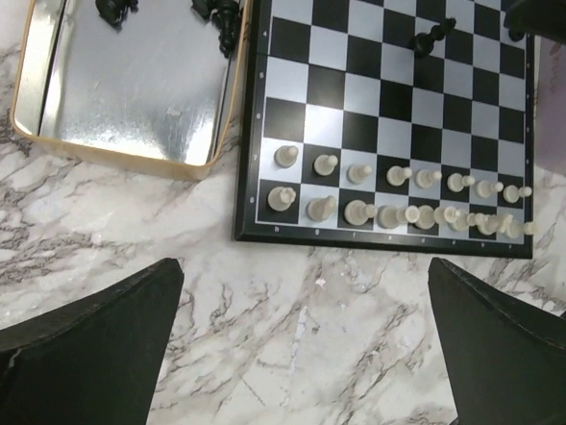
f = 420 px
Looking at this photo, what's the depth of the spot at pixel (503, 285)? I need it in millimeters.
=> It's about 381mm away.
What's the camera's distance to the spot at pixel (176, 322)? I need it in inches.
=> Depth: 12.1in.
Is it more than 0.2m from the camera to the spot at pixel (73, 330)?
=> no
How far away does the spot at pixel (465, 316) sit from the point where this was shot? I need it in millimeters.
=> Close to 107mm.
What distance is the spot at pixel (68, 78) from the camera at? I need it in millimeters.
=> Roughly 298mm.
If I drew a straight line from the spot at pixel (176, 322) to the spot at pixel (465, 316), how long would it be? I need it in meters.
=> About 0.240m.
